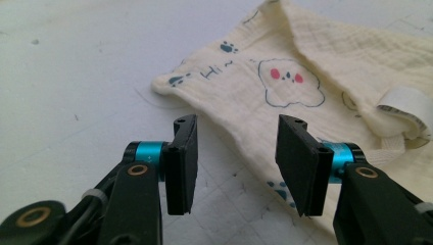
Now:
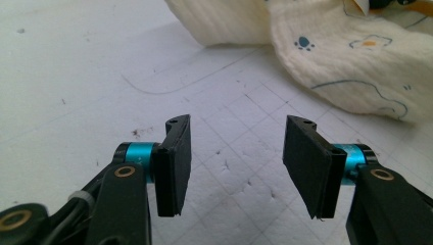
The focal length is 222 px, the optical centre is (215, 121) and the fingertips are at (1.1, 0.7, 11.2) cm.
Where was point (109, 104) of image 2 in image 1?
[122, 120]
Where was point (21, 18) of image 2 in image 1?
[36, 29]
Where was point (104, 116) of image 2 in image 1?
[117, 134]
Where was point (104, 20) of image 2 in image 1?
[117, 29]
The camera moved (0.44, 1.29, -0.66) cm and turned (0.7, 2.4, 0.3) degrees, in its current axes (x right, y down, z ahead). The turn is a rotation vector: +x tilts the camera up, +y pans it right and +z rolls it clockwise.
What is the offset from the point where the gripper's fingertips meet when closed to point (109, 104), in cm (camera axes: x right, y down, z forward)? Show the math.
Match in image 1: (122, 120)
Lens distortion: small
Corrected for the turn = (122, 120) rotated by (-0.7, -2.4, -0.3) degrees = (111, 123)
Parallax in y = 123 - 104 = 19 px
Pixels from centre = 123 - 121 = 2 px
Depth = (focal length * move down - pixels from centre * move ahead) / parallax = (222 * 1.29 - 2 * (-0.66)) / 19 = (286.38 - (-1.32)) / 19 = 287.7 / 19 = 15.1 cm
Right of the camera = (x - centre x) * depth / focal length = (109 - 215) * 15.1 / 222 = -7.2 cm
Down from the camera = (y - centre y) * depth / focal length = (104 - 121) * 15.1 / 222 = -1.2 cm
From the fingertips = (right, down, depth) - fingertips = (-7.2, -1.2, 15.1) - (1.1, 0.7, 11.2) = (-8.3, -1.9, 3.9) cm
Would closing now pinch that exact spot? no
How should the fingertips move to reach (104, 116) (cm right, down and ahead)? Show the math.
Match in image 1: (117, 134)
Lens distortion: small
Corrected for the turn = (117, 134) rotated by (-0.7, -2.4, -0.3) degrees = (106, 138)
Parallax in y = 138 - 116 = 22 px
Pixels from centre = 138 - 121 = 17 px
Depth = (focal length * move down - pixels from centre * move ahead) / parallax = (222 * 1.29 - 17 * (-0.66)) / 22 = (286.38 - (-11.22)) / 22 = 297.6 / 22 = 13.5 cm
Right of the camera = (x - centre x) * depth / focal length = (104 - 215) * 13.5 / 222 = -6.8 cm
Down from the camera = (y - centre y) * depth / focal length = (116 - 121) * 13.5 / 222 = -0.3 cm
From the fingertips = (right, down, depth) - fingertips = (-6.8, -0.3, 13.5) - (1.1, 0.7, 11.2) = (-7.9, -1.0, 2.3) cm
Would closing now pinch that exact spot? no
